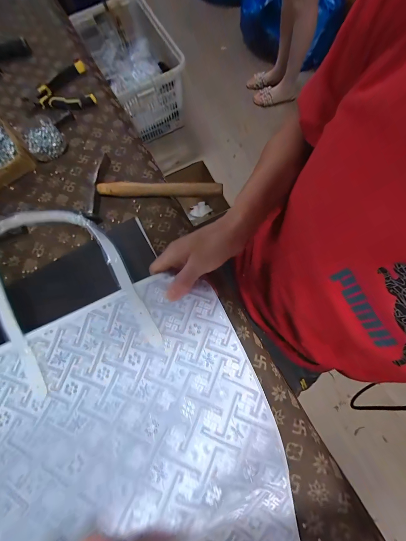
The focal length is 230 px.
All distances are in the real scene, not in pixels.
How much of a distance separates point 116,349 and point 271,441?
0.726 ft

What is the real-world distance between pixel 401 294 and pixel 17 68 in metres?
0.750

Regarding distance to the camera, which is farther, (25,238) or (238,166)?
(238,166)

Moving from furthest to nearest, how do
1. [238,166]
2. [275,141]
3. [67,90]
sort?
[238,166]
[67,90]
[275,141]

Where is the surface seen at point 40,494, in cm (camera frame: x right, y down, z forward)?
(-17.5, 24.0, 25.2)

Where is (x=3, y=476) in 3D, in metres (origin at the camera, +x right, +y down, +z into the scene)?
(-0.229, 0.237, 0.270)

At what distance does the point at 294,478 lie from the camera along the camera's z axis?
297 mm

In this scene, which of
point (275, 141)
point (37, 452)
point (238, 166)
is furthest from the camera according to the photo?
point (238, 166)

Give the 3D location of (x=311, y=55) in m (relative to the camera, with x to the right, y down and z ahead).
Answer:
(0.611, -1.213, 1.321)

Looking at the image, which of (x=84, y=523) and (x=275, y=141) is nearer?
(x=84, y=523)

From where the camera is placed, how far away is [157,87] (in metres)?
1.093

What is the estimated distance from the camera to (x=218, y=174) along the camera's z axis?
135.3cm

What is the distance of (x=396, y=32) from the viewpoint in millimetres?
175

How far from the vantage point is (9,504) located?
0.821ft

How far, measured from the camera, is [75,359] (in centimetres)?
31.5

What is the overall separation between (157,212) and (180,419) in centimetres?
31.4

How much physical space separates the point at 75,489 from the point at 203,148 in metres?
1.399

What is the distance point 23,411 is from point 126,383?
0.137 metres

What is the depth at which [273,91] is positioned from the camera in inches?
52.31

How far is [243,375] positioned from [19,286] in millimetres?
382

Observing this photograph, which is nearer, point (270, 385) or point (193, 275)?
point (193, 275)

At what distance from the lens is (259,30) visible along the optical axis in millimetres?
1253

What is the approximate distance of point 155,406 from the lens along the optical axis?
29.0cm
